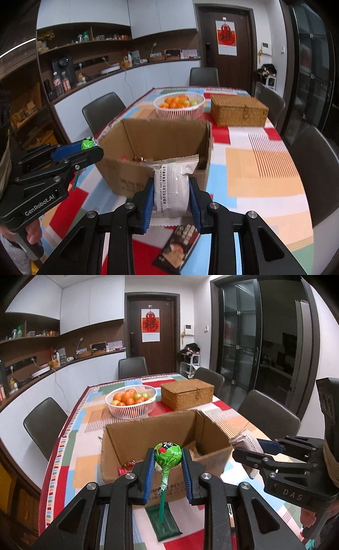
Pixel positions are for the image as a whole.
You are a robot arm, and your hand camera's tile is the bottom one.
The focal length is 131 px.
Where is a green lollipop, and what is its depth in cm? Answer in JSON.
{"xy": [168, 454], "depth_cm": 10.4}
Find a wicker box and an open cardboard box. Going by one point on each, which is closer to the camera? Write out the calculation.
Wicker box: pixel (187, 390), depth ≈ 57.0 cm
Open cardboard box: pixel (148, 431), depth ≈ 30.4 cm
Compare the depths: 30.4 < 57.0
Closer to the camera: open cardboard box
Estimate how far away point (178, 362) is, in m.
2.24
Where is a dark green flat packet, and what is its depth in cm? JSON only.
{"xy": [165, 522], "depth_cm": 20.7}
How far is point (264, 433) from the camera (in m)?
0.51
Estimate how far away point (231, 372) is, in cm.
158.7
